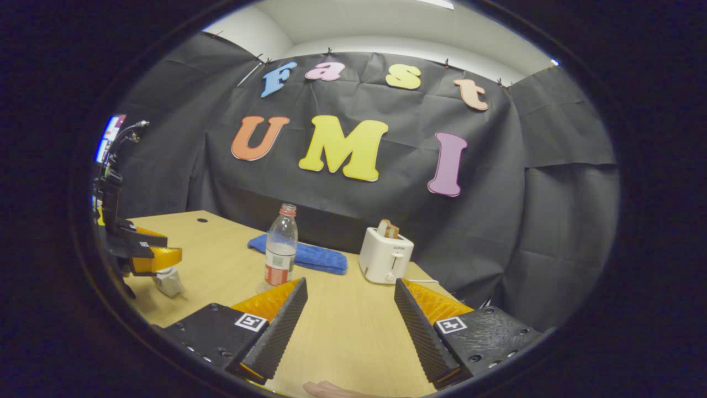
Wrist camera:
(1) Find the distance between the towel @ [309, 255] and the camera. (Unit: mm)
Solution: The towel @ [309, 255] sits about 553 mm away.
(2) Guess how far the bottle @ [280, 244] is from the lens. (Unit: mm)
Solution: 313 mm from the camera.
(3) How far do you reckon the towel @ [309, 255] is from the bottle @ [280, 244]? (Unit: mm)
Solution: Straight line: 263 mm.
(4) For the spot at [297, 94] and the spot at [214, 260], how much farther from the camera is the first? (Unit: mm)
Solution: The gap is 442 mm.
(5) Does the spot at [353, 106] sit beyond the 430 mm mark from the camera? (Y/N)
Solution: Y.
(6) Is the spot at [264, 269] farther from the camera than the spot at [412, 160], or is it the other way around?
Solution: Looks like the spot at [412, 160].
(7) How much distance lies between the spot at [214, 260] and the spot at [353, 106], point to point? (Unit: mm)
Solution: Looks like 897 mm.
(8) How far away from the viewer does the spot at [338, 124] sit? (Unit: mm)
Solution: Roughly 743 mm.
